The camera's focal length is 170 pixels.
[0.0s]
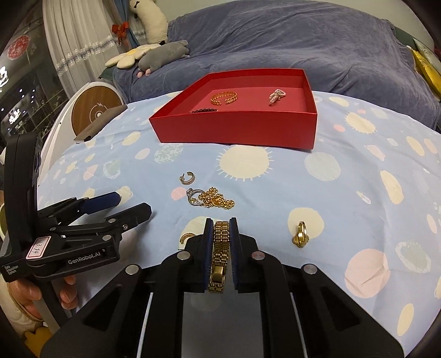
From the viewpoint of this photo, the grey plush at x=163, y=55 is 38 inches away.
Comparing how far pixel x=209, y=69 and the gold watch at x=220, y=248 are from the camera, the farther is pixel x=209, y=69.
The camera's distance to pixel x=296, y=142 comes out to 7 inches.
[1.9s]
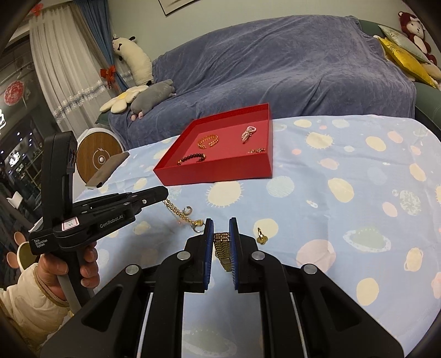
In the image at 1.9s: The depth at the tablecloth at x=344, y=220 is 7 inches.
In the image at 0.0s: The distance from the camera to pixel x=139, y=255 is 6 inches.
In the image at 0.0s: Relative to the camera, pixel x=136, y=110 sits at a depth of 18 inches.
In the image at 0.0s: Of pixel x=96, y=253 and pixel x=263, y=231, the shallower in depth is pixel x=96, y=253.
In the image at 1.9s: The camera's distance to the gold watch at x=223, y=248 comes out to 5 inches.
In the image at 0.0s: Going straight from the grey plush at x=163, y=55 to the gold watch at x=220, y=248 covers 54 inches.
